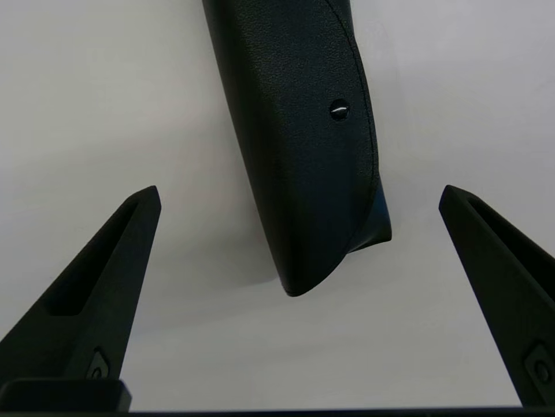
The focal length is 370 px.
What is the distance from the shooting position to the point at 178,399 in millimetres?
256

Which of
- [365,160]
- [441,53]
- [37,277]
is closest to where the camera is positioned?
[365,160]

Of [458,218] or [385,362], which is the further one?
[385,362]

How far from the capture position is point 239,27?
160mm

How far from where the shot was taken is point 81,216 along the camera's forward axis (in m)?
0.220

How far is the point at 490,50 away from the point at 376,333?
184mm

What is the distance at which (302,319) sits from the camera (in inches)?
9.61

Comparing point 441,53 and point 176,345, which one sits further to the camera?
point 176,345

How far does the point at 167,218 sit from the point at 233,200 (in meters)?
0.041

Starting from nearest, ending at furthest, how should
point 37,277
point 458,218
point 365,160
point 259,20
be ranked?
point 458,218
point 259,20
point 365,160
point 37,277

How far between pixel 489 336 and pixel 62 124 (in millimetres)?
302

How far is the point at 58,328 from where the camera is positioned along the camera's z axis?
0.069m

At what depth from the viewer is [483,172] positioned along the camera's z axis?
0.224 m

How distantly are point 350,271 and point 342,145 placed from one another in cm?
9.3

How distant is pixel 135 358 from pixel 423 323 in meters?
0.194

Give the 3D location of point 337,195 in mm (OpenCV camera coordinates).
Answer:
(29, -6, 184)

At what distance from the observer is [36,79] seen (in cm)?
20.0

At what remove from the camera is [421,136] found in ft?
0.714

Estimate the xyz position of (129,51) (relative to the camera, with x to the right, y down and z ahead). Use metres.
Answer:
(-0.079, -0.083, 0.199)

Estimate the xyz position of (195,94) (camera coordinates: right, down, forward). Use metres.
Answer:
(-0.045, -0.063, 0.206)

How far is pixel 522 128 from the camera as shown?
21.9cm

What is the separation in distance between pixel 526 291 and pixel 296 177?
11.1 centimetres
